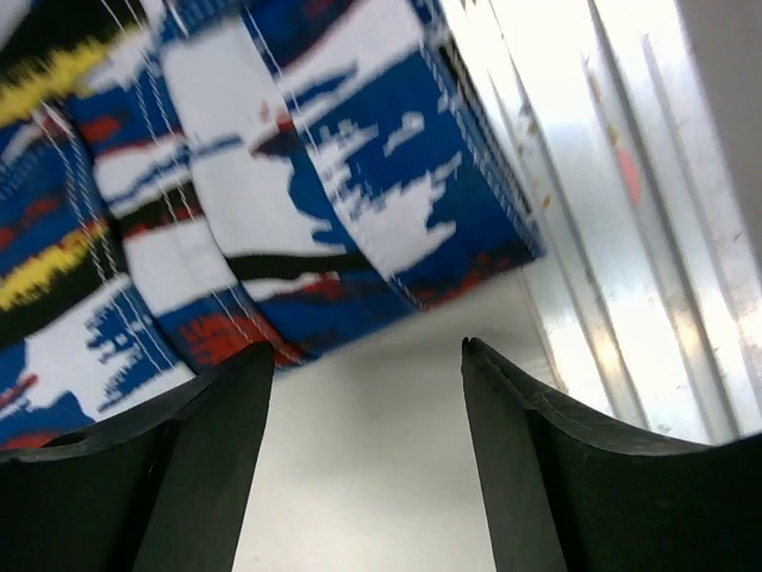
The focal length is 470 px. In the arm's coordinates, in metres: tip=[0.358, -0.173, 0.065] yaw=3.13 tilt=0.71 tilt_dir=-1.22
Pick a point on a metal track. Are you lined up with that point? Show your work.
Metal track: at (643, 238)
Spot straight below the gripper: (401, 316)
Error right in the picture: about 0.086 m
Error up in the picture: about 0.032 m
Picture right, in the arm's axes = (cos(yaw), sin(yaw)) = (cos(3.13), sin(3.13)) = (-1.000, 0.012)
Picture up, in the arm's axes = (-sin(yaw), cos(yaw)) = (-0.012, -1.000)
Move = error right * picture right + error up * picture up = 0.086 * (-1.000, 0.012) + 0.032 * (-0.012, -1.000) = (-0.086, -0.031) m
Goal = tip + move = (0.358, -0.173) + (-0.086, -0.031) = (0.272, -0.204) m
Length of the move = sqrt((-0.086)^2 + (-0.031)^2) = 0.091 m
Lined up (within 0.02 m)? 0.091 >= 0.02, so no
